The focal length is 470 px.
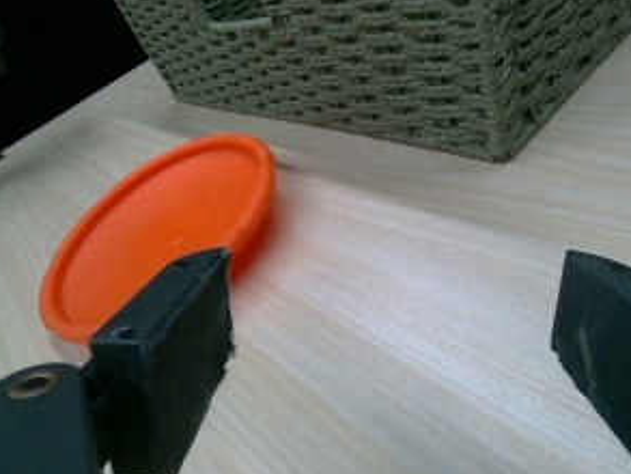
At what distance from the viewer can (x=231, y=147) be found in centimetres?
29.8

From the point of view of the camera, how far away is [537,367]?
14.5 cm

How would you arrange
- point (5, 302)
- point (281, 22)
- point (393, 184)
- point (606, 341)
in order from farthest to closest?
point (5, 302) > point (281, 22) > point (393, 184) > point (606, 341)

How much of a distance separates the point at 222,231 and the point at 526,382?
0.576 feet

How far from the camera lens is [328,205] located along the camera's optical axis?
0.831 feet

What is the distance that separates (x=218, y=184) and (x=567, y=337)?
0.769ft

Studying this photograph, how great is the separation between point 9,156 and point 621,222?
0.645m

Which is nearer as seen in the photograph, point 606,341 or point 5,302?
point 606,341

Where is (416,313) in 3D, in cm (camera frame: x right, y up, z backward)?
(3.9, -3.0, -17.9)

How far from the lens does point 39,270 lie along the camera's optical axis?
0.332m

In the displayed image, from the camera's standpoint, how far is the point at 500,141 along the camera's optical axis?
0.213 m

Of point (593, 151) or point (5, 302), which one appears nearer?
point (593, 151)

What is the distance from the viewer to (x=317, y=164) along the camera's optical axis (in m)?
0.289

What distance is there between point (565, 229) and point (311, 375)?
0.115m

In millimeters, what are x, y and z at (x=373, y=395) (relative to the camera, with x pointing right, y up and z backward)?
(20, -55, -161)

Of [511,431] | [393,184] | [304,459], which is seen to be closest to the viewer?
[511,431]

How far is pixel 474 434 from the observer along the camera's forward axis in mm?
138

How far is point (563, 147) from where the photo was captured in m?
0.215

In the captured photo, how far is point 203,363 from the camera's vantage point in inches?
3.31

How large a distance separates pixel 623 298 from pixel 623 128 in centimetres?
17.5

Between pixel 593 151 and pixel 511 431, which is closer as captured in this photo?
pixel 511 431

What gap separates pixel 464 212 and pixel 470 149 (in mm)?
41

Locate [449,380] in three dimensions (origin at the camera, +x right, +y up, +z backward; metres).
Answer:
(0.045, -0.048, -0.154)
